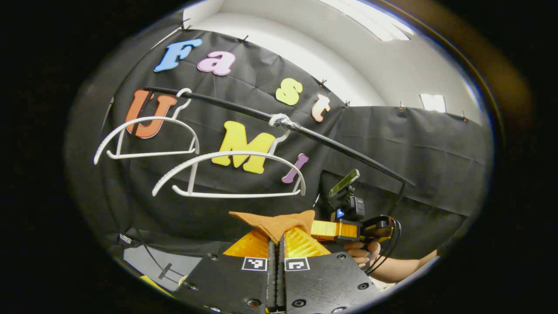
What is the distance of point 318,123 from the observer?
3.165 feet

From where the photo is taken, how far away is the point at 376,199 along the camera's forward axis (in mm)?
590

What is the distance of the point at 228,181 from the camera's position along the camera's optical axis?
0.731 metres

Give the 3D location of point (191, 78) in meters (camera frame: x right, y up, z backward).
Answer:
(-0.461, 0.489, -0.513)

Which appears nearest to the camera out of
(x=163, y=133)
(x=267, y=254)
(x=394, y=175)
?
(x=267, y=254)

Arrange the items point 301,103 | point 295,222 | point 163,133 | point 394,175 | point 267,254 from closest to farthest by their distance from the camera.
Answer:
point 267,254, point 295,222, point 394,175, point 163,133, point 301,103

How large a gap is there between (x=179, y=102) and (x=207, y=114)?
174 millimetres

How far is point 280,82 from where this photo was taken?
30.29 inches

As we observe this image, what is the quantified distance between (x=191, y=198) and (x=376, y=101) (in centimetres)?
230.6

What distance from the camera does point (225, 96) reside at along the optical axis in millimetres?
639

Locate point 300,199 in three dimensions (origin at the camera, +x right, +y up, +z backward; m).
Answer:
(0.170, -0.348, -1.019)

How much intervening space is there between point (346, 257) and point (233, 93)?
2.686 feet

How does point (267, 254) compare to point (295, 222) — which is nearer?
point (267, 254)

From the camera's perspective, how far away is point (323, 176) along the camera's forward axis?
3.355ft

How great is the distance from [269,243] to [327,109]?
1082 millimetres

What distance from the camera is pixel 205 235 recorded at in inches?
29.75

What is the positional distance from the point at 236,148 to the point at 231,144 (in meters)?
0.038

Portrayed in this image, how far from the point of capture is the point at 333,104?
963mm

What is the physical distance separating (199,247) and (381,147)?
4.748 feet

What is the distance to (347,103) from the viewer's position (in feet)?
3.287

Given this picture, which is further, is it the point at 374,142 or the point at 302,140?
the point at 302,140

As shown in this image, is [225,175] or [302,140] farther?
[302,140]

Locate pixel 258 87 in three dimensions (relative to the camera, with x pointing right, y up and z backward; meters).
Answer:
(-0.118, 0.482, -0.715)
